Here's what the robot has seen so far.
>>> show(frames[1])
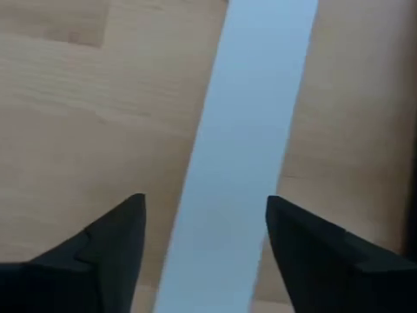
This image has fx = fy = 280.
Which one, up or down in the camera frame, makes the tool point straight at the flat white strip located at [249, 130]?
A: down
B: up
B
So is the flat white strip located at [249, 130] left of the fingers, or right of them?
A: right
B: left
A
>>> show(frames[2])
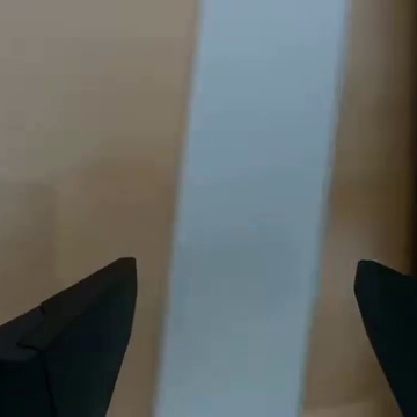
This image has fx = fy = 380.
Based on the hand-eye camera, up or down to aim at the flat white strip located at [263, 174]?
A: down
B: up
B
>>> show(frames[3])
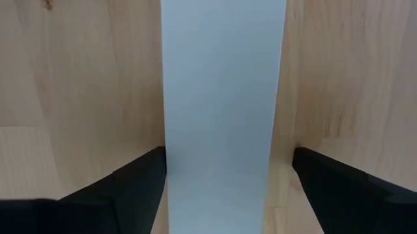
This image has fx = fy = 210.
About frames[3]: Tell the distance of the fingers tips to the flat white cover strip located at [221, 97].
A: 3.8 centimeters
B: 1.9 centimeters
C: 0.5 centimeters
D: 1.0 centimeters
A
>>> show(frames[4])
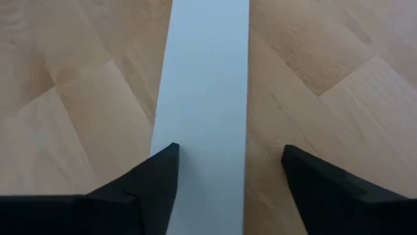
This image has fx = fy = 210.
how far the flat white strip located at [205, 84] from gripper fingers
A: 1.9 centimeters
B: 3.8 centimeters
B
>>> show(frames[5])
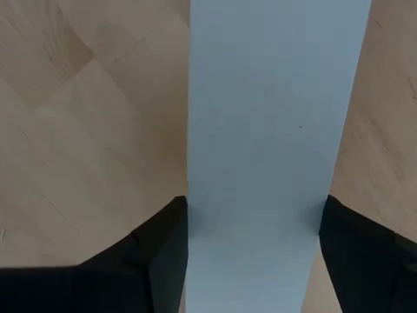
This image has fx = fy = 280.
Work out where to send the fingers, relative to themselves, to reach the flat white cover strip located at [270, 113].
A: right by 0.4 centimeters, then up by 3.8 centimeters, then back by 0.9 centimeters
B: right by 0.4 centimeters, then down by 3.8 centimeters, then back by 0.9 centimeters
A
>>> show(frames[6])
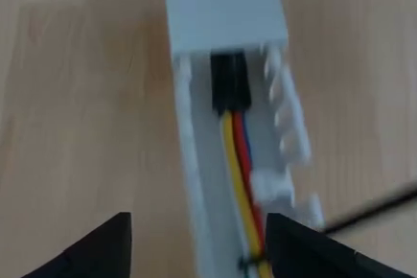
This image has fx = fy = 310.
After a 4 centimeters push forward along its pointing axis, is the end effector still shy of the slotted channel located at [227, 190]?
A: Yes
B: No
A
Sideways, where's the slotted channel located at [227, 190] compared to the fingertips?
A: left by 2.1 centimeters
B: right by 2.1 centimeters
B
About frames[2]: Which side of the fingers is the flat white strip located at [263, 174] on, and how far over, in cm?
Right by 0.6 centimeters
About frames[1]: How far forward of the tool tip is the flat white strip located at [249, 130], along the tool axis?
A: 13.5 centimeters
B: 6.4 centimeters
B
